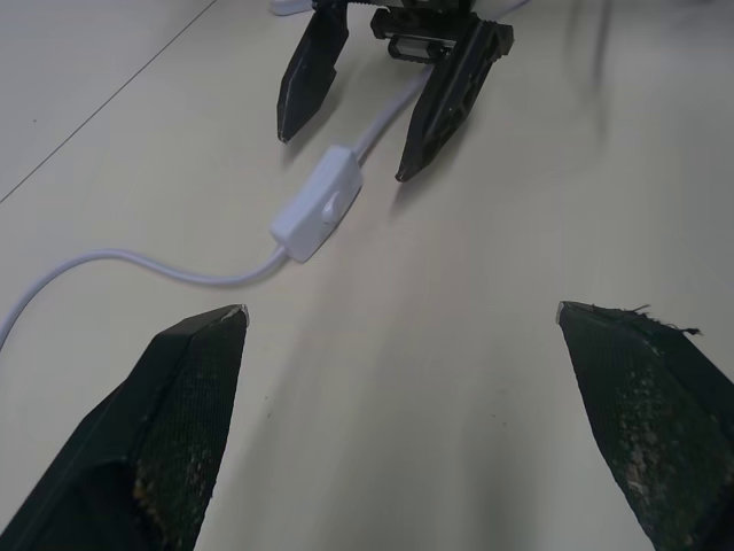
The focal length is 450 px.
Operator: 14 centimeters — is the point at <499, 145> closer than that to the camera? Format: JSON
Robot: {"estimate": false}
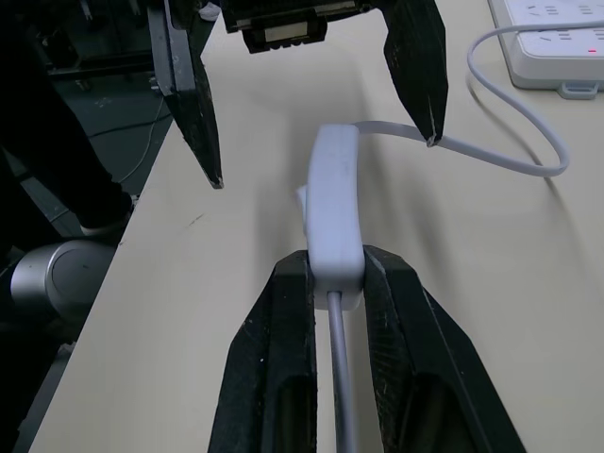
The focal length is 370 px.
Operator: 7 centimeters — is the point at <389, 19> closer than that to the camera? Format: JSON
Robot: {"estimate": false}
